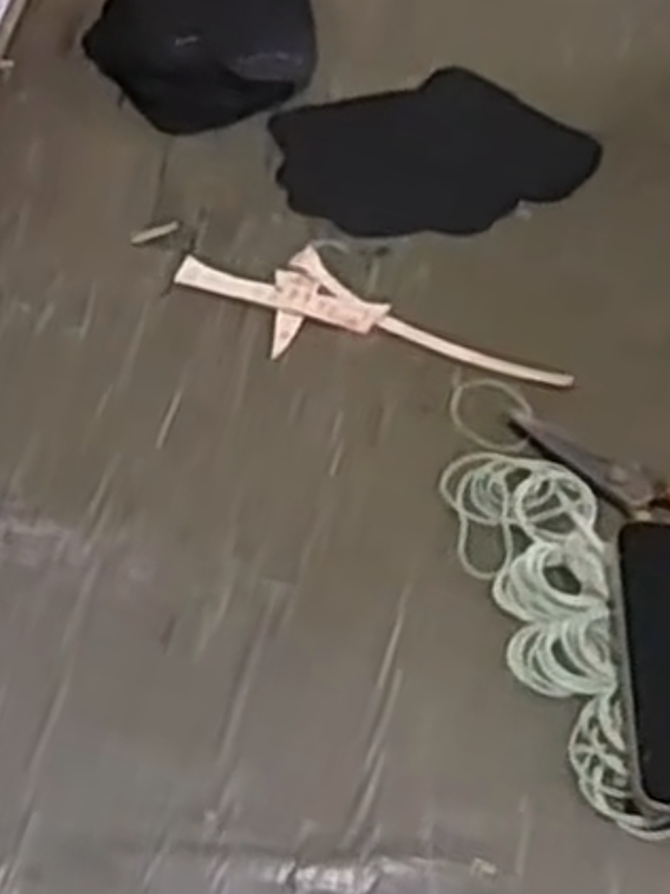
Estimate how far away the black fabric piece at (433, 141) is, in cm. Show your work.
Edge pixels: (294, 210), (587, 133)
Real span ≈ 19.9 cm
Span in pixels = √((587 - 294)² + (210 - 133)²) = 303 px
Focal length ≈ 1410 px
Distance from the camera = focal length · real span / span in pixels = 1410 · 19.9 / 303 = 92.6 cm
